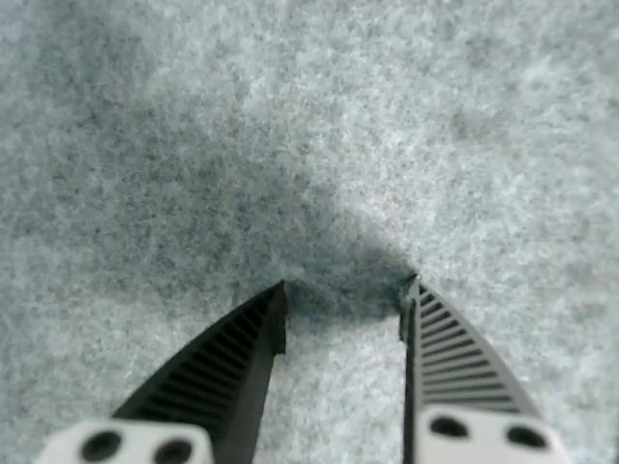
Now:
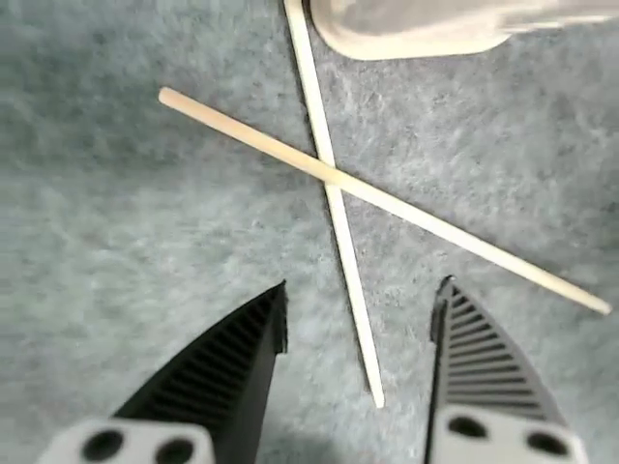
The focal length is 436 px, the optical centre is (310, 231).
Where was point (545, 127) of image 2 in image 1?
out of view
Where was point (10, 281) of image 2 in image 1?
[92, 291]
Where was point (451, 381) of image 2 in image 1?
on the gripper
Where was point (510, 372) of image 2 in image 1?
on the gripper
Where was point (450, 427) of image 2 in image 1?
on the gripper
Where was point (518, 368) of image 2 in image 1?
on the gripper
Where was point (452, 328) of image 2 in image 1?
on the gripper
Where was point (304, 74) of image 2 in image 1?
out of view
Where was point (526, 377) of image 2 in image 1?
on the gripper
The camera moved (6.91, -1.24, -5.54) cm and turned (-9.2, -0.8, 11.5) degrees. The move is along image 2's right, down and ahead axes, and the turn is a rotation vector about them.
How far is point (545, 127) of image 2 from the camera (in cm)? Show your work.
In image 1: out of view, so can't triangulate
Depth ≈ 15.3 cm
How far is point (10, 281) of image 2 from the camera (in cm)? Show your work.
In image 1: (92, 291)
Lens distortion: small
Corrected for the turn = (92, 291) rotated by (9.2, 0.8, -11.5) degrees = (112, 261)
Shift in x = 112 - 10 = 102 px
Pixels from centre = 112 - 310 = -198 px
Depth = (focal length * move right - pixels from centre * move ahead) / shift = (436 * 6.91 - (-198) * (-5.54)) / 102 = (3012.76 - 1096.92) / 102 = 1915.84 / 102 = 18.8 cm
